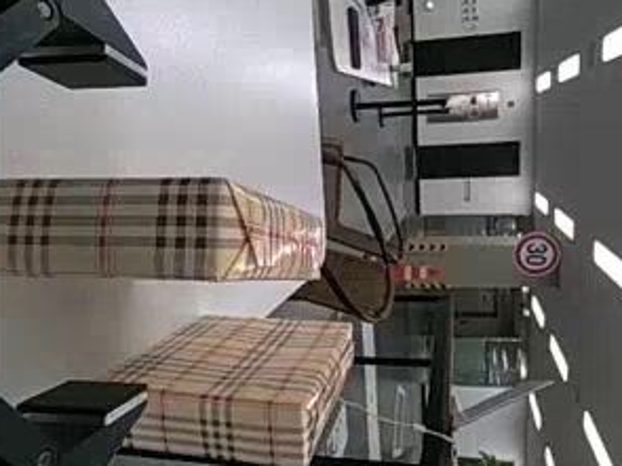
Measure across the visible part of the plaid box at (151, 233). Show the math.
Physical size: about 2.8 cm
Endpoints: (151, 180), (151, 277)
Size in the image = 277 - 180 = 97 px
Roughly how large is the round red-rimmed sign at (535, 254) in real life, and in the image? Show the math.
Physical size: about 43.4 cm
Endpoints: (515, 254), (559, 254)
Size in the image = 559 - 515 = 44 px
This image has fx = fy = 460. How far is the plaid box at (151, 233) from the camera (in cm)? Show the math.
Depth = focal length * physical size / size in the image = 460 * 2.8 / 97 = 13.3 cm
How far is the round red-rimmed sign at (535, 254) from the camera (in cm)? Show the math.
Depth = focal length * physical size / size in the image = 460 * 43.4 / 44 = 453.7 cm
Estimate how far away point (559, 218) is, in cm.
743.3
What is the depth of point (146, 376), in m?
0.216
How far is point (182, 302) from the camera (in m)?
0.298
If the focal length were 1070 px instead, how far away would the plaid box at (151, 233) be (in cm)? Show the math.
Depth = focal length * physical size / size in the image = 1070 * 2.8 / 97 = 30.9 cm
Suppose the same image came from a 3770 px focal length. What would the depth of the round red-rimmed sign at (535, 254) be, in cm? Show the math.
Depth = focal length * physical size / size in the image = 3770 * 43.4 / 44 = 3718.6 cm
